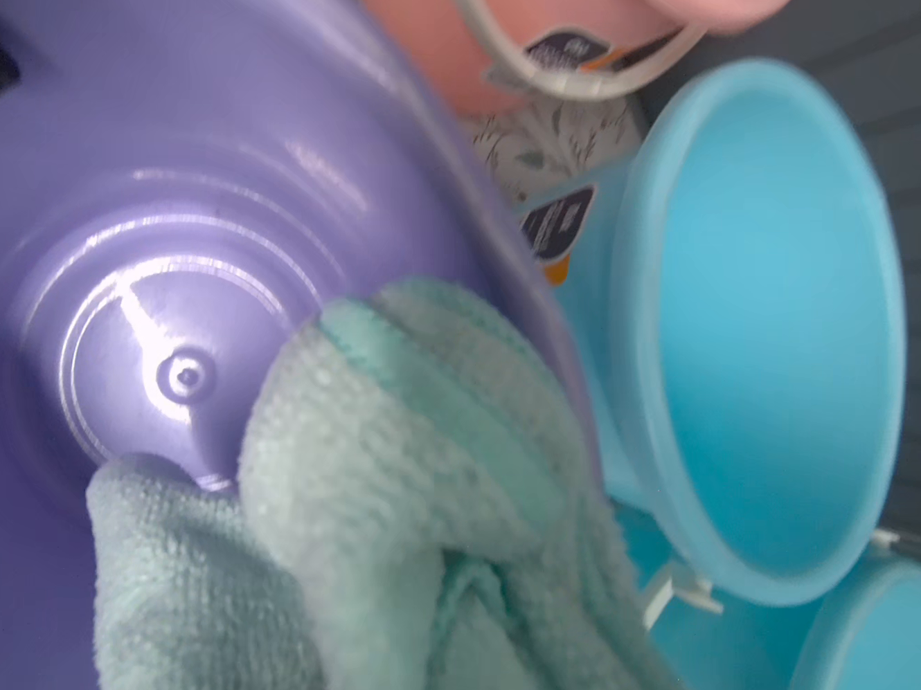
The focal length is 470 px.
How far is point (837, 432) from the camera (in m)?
0.25
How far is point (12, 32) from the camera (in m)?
0.09
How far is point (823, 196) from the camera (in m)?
0.26
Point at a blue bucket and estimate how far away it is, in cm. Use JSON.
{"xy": [769, 203], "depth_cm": 27.6}
